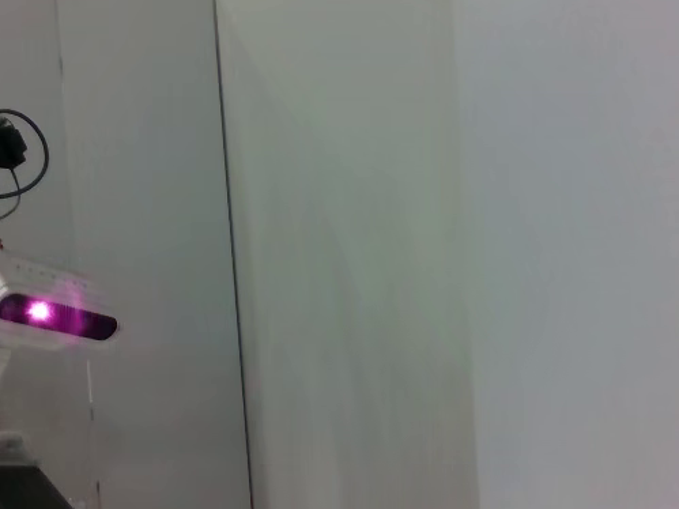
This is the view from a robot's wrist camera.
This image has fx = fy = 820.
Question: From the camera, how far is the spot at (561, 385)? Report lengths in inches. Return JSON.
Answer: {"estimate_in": 26.6}

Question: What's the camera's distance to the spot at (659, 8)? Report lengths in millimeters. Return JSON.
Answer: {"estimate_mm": 550}

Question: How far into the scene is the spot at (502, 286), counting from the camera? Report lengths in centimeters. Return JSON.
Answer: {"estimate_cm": 74.0}

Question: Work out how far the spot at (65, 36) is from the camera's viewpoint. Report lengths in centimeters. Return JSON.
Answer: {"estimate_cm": 157.2}

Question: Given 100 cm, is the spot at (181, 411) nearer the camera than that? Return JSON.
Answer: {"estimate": false}

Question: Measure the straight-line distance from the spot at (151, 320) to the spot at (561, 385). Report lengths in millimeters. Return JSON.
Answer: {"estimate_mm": 1082}

